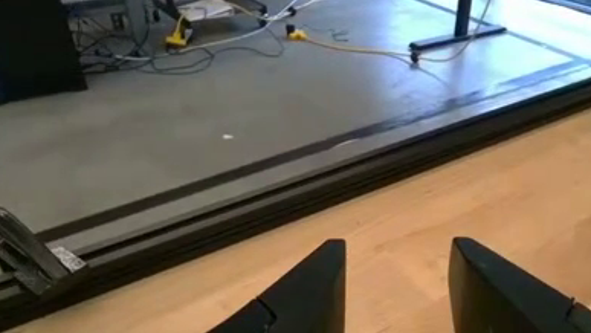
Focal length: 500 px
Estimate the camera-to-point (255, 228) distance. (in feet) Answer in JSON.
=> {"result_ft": 1.0}
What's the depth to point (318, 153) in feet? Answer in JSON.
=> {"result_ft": 6.2}
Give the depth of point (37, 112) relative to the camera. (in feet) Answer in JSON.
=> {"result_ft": 7.3}
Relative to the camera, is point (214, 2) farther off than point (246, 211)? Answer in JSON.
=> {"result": true}
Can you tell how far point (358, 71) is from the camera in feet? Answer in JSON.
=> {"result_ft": 8.3}
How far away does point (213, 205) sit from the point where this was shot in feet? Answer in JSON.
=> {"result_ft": 1.0}
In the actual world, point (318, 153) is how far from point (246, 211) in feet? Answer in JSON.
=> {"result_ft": 5.2}
